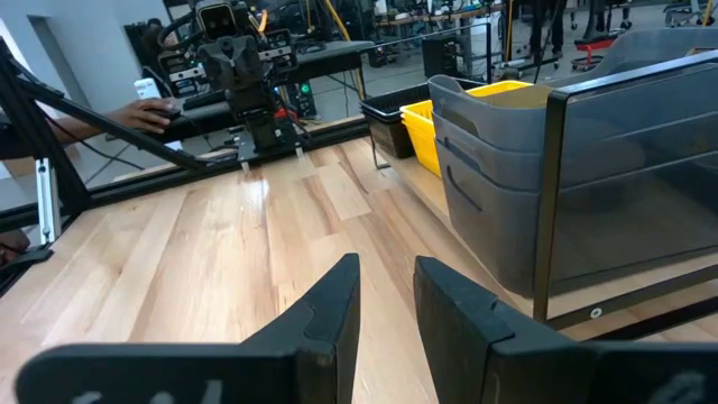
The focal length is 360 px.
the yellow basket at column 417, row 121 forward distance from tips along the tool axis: 0.301m
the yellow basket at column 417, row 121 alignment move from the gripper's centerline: 0.054m to the right, 0.001m up
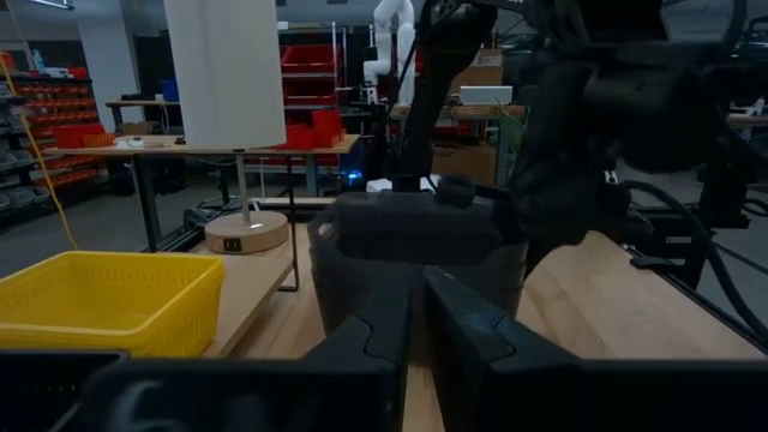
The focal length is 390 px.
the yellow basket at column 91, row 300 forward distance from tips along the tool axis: 0.204m
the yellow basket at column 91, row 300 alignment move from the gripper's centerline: 0.278m to the left, 0.132m down
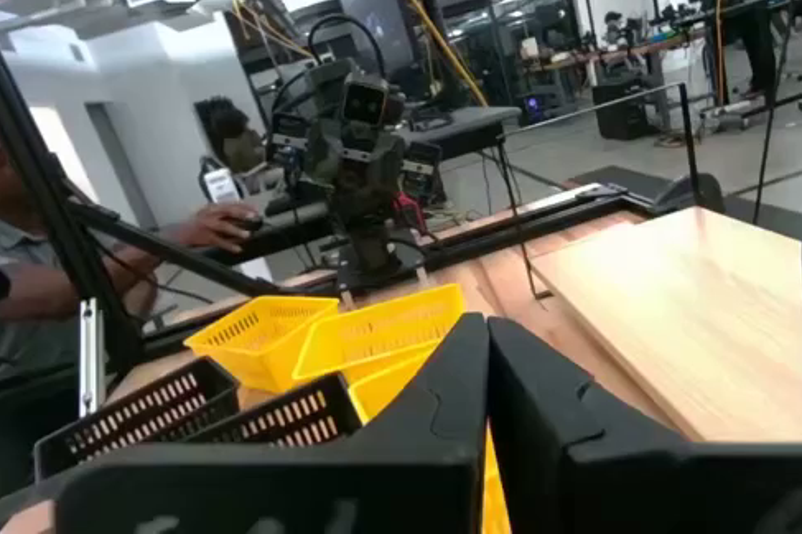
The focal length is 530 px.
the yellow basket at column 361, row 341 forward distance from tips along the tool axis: 0.348m
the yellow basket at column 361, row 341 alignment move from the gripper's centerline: 0.086m to the left, 0.216m down
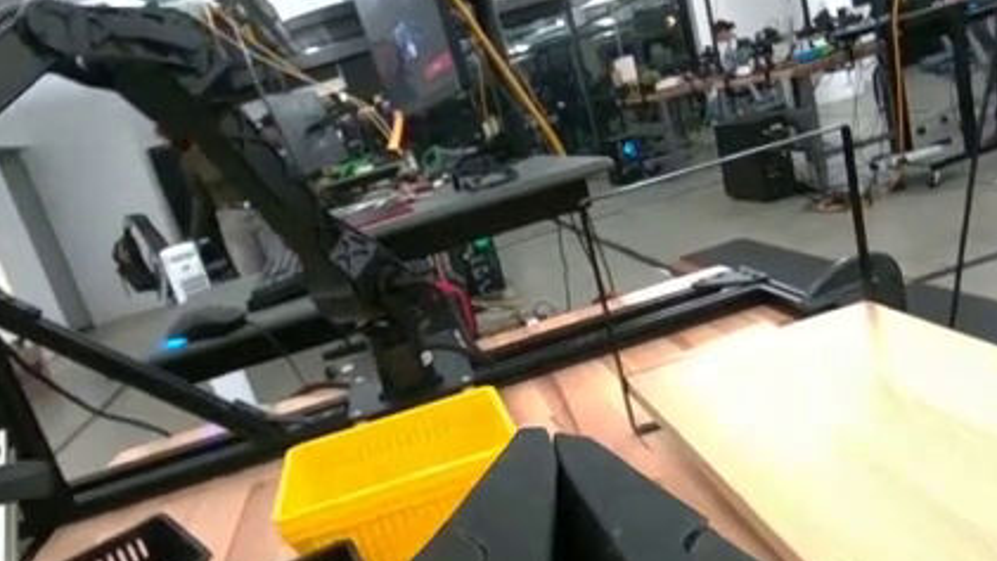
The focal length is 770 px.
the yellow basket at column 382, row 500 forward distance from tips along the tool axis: 0.295m
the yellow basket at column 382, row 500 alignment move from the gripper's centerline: 0.073m to the left, 0.204m down
